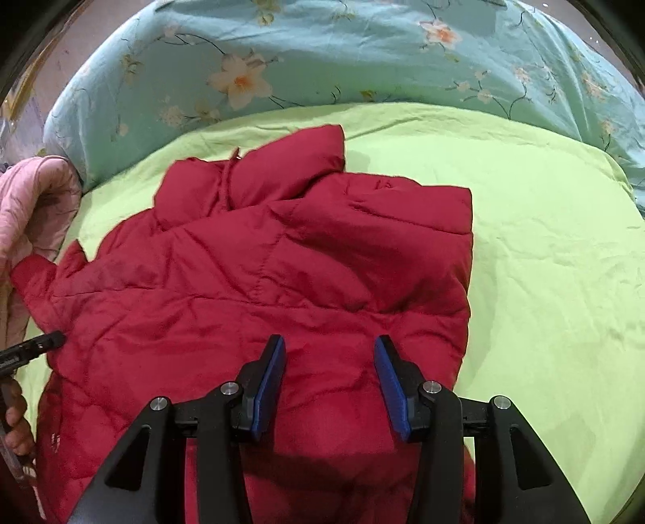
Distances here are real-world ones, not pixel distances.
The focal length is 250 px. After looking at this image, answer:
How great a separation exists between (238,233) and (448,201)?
13.7cm

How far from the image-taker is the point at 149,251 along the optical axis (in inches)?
6.29

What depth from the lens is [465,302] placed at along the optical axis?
0.12 m

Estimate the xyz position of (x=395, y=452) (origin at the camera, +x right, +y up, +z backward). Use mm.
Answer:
(27, -69, -83)

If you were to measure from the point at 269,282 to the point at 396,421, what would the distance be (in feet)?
0.34

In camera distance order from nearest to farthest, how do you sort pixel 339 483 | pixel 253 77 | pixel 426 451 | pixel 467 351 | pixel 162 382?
1. pixel 426 451
2. pixel 339 483
3. pixel 162 382
4. pixel 467 351
5. pixel 253 77

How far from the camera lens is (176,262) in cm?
15.9

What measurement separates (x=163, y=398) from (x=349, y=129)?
1.210 ft

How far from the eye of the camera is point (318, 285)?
14.2 centimetres

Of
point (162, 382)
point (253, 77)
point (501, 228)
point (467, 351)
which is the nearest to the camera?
point (162, 382)

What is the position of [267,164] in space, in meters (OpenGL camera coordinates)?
(-0.062, 0.119, -0.230)

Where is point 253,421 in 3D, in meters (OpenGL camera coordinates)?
(-0.023, -0.043, -0.066)

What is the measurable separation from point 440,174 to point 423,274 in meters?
0.19

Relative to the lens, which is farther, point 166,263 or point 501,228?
point 501,228

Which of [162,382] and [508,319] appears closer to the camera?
[162,382]

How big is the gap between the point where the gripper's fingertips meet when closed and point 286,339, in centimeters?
2.4

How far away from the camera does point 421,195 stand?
0.14 meters

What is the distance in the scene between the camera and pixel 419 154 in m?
0.27

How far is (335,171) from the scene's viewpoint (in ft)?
0.77

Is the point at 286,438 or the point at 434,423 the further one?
the point at 286,438

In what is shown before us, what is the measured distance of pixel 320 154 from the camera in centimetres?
22.7

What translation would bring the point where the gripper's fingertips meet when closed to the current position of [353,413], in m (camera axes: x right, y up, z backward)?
(0.010, -0.019, 0.033)

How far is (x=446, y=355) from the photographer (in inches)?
4.39

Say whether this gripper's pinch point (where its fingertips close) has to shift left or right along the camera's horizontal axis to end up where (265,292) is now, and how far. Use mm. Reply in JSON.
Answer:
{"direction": "left", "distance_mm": 38}

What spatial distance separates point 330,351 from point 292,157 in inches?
7.60

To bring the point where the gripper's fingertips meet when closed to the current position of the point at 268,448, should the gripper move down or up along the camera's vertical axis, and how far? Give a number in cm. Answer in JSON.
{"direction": "down", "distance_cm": 3.2}

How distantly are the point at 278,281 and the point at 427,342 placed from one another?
0.09 meters
